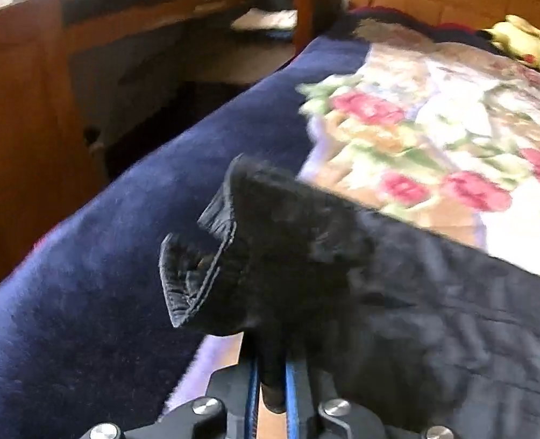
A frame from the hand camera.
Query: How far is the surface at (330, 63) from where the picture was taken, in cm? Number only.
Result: 54.2
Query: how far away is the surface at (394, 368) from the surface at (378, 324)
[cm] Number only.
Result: 2.1
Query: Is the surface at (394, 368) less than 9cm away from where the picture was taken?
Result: no
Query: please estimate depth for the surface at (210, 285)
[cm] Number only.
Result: 10.6
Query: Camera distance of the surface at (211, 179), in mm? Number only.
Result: 228
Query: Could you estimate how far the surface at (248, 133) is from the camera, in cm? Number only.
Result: 28.6
